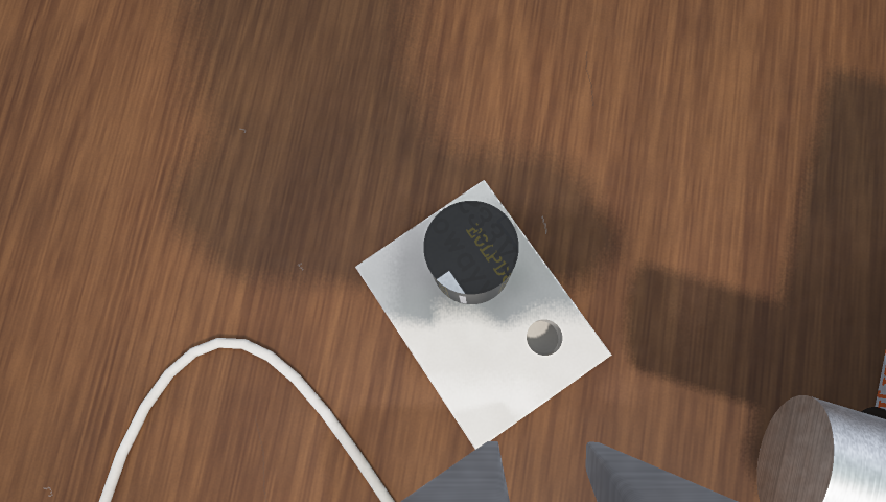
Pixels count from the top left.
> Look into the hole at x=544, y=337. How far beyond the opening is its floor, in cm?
1
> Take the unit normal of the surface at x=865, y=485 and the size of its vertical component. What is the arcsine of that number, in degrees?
89
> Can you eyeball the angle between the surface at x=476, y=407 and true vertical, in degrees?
90
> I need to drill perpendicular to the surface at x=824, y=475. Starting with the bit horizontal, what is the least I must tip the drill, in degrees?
0
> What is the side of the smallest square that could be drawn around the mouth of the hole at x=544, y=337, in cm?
1
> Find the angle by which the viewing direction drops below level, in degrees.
80
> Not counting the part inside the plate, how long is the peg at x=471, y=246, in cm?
3
